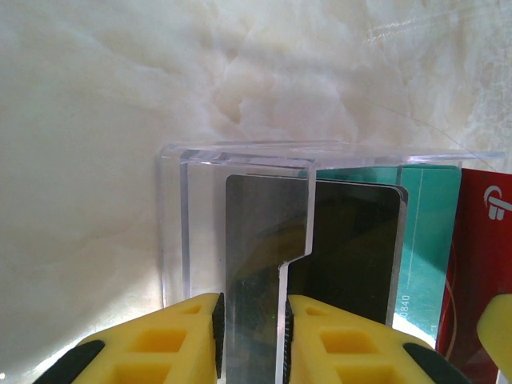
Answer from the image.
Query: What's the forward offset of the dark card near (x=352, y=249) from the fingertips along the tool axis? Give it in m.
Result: about 0.007 meters
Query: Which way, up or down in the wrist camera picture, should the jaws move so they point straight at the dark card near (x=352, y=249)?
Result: up
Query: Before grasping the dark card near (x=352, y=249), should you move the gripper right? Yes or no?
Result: yes
